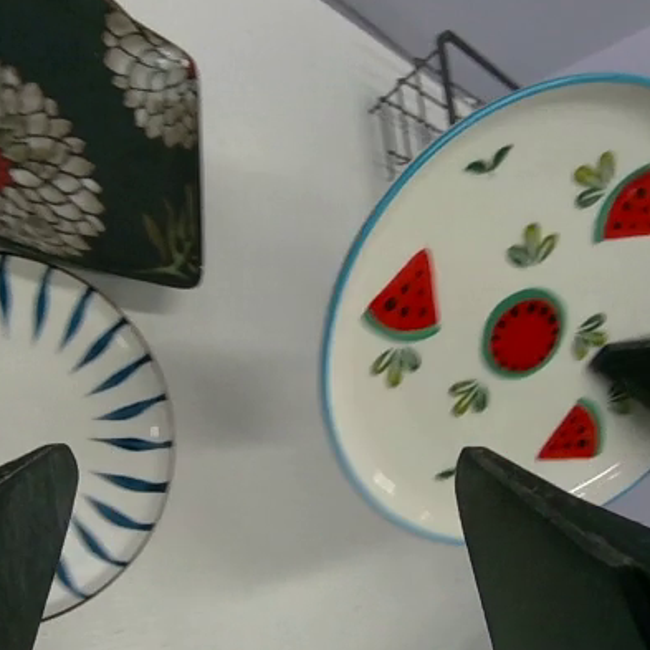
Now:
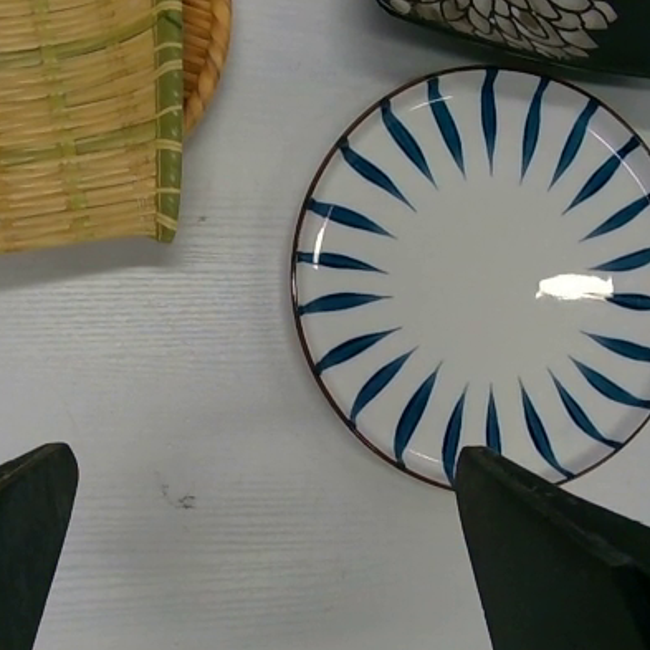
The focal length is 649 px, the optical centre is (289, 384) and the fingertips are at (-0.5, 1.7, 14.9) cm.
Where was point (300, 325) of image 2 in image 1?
out of view
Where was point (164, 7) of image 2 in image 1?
out of view
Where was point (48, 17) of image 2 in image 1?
out of view
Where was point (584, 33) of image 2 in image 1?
[79, 237]
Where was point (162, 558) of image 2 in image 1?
out of view
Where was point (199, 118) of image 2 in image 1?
out of view
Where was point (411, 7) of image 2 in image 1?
out of view
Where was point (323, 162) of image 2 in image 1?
out of view
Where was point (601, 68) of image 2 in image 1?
[91, 265]
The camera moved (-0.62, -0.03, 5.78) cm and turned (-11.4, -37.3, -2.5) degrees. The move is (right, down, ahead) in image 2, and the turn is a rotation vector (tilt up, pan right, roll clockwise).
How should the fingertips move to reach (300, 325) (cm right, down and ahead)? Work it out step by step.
Same point in image 1: out of view, so can't triangulate
Depth by eye ≈ 29.3 cm
Right of the camera = (x − centre x) × depth / focal length = (300 − 289) × 29.3 / 649 = 0.5 cm
Down from the camera = (y − centre y) × depth / focal length = (325 − 384) × 29.3 / 649 = -2.7 cm
Offset = (right, down, depth) − fingertips = (0.5, -2.7, 29.3) − (-0.5, 1.7, 14.9) = (1.0, -4.4, 14.4) cm
If I closed now, would that point be between the fingertips? no
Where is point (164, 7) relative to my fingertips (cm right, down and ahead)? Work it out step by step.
Same point in image 1: out of view, so can't triangulate
Depth by eye ≈ 24.5 cm
Right of the camera ≈ -4.8 cm
Down from the camera ≈ -14.4 cm
Offset = (right, down, depth) − fingertips = (-4.8, -14.4, 24.5) − (-0.5, 1.7, 14.9) = (-4.3, -16.1, 9.6) cm
If I closed now, would that point be between the fingertips? no
